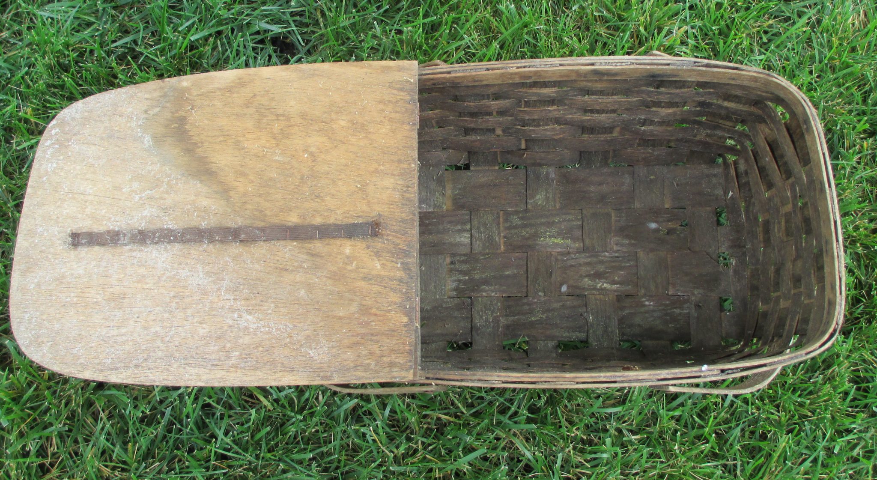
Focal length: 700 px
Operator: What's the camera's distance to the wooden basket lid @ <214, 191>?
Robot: 16.1 inches
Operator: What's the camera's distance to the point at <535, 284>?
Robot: 20.7 inches
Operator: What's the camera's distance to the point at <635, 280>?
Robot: 20.7 inches
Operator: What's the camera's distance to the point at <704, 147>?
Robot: 20.6 inches
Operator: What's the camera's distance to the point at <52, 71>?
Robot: 21.9 inches
